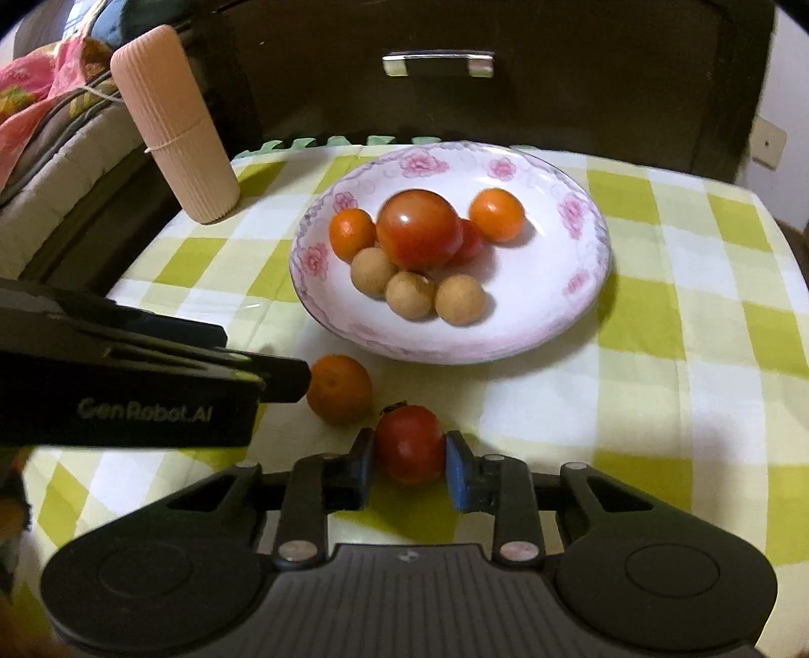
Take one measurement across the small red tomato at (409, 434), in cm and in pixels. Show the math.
Actual span ≈ 2.9 cm
Endpoints: (407, 404), (413, 486)
Apparent span = √((413 - 407)² + (486 - 404)²) = 82 px
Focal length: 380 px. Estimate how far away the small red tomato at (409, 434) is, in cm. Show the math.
Distance = focal length · actual span / apparent span = 380 · 2.9 / 82 = 13.4 cm
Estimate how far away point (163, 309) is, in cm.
24.4
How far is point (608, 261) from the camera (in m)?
0.165
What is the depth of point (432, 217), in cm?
16.6
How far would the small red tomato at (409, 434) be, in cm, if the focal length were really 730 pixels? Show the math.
Distance = focal length · actual span / apparent span = 730 · 2.9 / 82 = 25.8 cm
